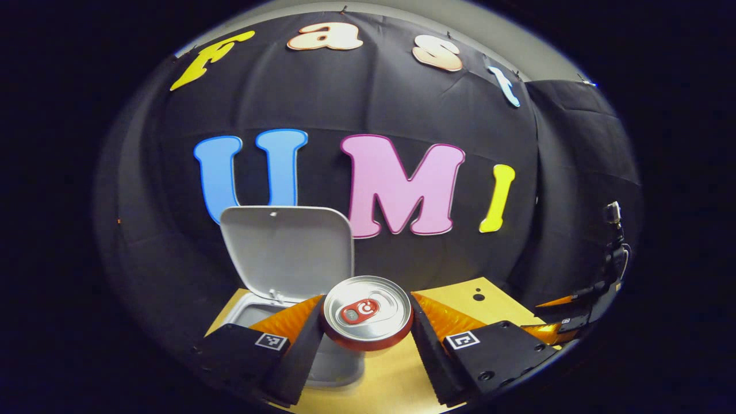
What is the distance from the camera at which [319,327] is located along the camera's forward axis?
10.2cm

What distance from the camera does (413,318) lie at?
10.7 centimetres

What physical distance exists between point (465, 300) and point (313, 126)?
870 millimetres

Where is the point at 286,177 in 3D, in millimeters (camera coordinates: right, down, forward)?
(-202, -97, 421)

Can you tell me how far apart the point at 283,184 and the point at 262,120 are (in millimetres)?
205

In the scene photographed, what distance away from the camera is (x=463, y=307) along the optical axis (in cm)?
56.0

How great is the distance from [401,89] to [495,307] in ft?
3.088

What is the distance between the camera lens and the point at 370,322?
0.102 metres

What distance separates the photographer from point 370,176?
0.459 meters

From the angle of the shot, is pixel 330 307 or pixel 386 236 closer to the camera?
pixel 330 307

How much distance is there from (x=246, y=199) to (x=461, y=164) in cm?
62.7

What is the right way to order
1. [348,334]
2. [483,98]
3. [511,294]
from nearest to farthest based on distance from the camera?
[348,334] → [483,98] → [511,294]

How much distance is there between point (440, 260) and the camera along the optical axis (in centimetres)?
62.3

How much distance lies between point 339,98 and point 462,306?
0.892m

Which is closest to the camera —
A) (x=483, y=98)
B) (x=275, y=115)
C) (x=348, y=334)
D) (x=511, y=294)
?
(x=348, y=334)

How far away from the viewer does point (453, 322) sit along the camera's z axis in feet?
0.273

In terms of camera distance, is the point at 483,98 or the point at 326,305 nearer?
the point at 326,305

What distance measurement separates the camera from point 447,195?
0.517 m

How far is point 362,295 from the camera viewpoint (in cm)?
11.8

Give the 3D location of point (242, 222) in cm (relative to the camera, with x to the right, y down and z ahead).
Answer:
(-16.3, 1.5, 20.1)

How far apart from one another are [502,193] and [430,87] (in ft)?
1.643

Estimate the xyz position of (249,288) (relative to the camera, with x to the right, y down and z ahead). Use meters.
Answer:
(-0.212, 0.156, 0.256)

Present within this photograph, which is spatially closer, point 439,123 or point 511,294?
point 439,123
